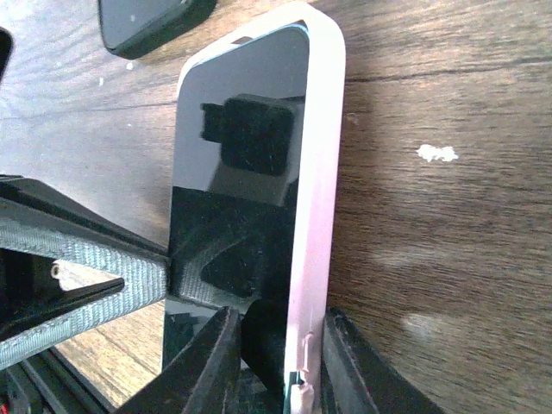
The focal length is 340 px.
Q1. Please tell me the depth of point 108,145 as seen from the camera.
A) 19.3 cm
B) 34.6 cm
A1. A) 19.3 cm

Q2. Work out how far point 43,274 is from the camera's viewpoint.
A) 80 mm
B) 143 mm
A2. B) 143 mm

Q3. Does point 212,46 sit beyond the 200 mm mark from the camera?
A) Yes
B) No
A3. B) No

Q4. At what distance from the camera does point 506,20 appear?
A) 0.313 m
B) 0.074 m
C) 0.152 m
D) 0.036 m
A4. B) 0.074 m

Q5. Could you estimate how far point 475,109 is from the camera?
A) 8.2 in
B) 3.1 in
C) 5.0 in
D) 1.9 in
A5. B) 3.1 in

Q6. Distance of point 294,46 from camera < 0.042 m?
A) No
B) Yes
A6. A) No

